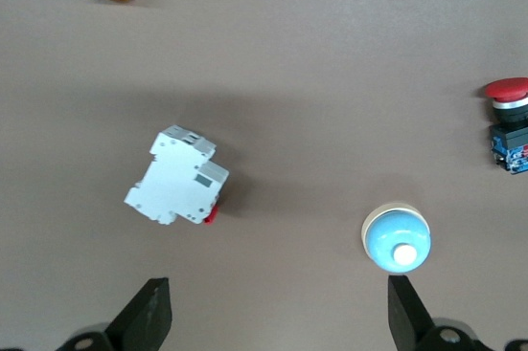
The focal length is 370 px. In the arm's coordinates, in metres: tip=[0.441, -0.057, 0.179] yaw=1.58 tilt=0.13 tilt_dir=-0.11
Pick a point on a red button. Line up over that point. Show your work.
Red button: at (510, 89)
Going straight down, the gripper lands at: (292, 163)
Gap right in the picture ≈ 0.181 m
Gap up in the picture ≈ 0.069 m
Picture right, in the arm's axes = (cos(yaw), sin(yaw)) = (cos(1.58), sin(1.58)) = (-0.009, 1.000)
Picture up, in the arm's axes = (-sin(yaw), cos(yaw)) = (-1.000, -0.009)
Move = gap right · picture right + gap up · picture up = 0.181 · (-0.009, 1.000) + 0.069 · (-1.000, -0.009) = (-0.071, 0.180) m
New position = tip + move = (0.441, -0.057) + (-0.071, 0.180) = (0.370, 0.123) m
Distance to move = √((-0.071)² + 0.180²) = 0.193 m
Lined up before the move (within 0.02 m)? 0.193 ≥ 0.02, so no
